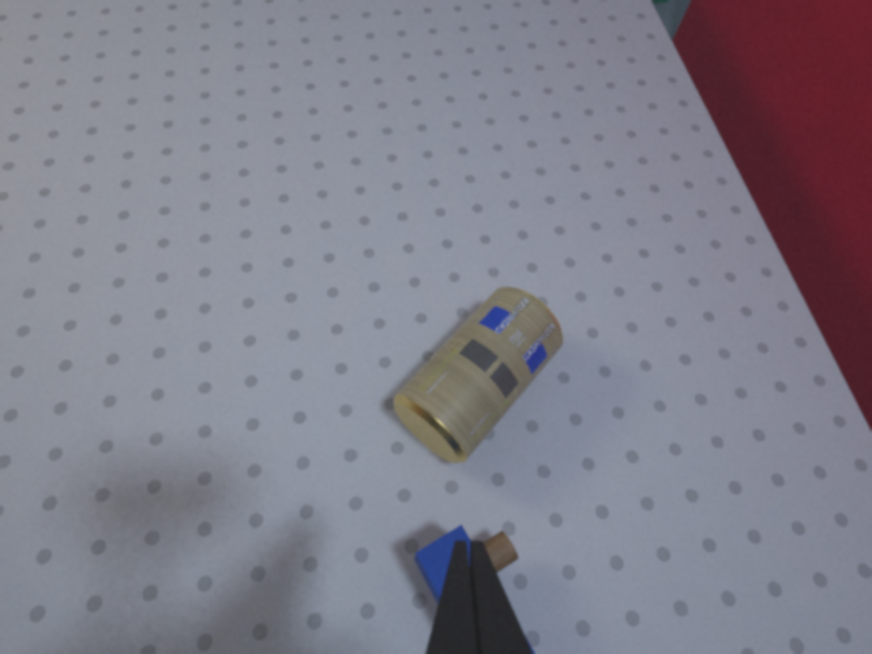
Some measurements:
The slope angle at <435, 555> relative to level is 0°.
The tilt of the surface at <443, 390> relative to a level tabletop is 9°.
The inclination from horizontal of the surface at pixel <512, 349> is 20°.
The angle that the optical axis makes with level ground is 64°.
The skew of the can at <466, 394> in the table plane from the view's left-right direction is 49°.
